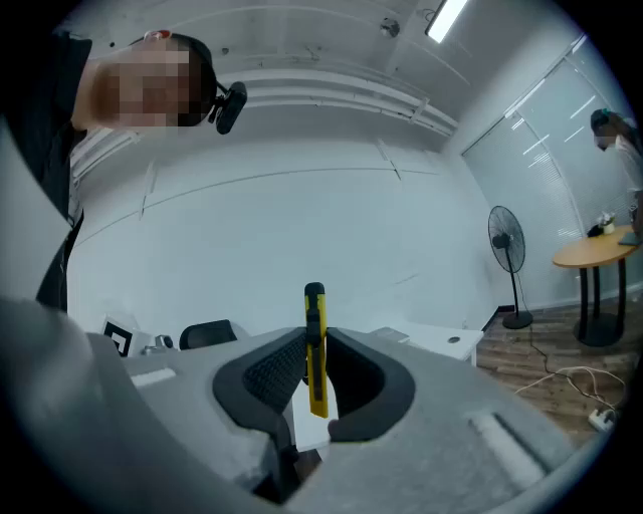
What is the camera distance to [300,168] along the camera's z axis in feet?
3.789

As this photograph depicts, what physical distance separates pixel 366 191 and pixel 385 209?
22.6cm

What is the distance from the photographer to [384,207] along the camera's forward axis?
121.9 cm

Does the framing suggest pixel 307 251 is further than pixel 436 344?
Yes

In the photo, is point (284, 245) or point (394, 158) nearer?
point (284, 245)

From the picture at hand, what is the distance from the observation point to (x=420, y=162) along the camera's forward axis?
1535 mm

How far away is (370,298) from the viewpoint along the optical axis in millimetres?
1015

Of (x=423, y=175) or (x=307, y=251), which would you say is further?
(x=423, y=175)

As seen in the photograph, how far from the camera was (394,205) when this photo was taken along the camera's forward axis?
1249 millimetres

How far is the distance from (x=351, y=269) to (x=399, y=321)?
550mm

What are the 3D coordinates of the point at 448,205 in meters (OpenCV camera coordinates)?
(1.522, -0.606, 1.443)

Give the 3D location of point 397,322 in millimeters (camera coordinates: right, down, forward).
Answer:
(570, 497, 1007)

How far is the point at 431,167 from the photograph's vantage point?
5.141 feet

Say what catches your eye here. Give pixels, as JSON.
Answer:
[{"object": "yellow cutter", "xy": [314, 305]}]

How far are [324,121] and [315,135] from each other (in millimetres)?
313

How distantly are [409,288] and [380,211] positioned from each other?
2.216 ft

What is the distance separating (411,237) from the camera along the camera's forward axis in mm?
1204

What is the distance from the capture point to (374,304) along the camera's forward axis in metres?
1.010
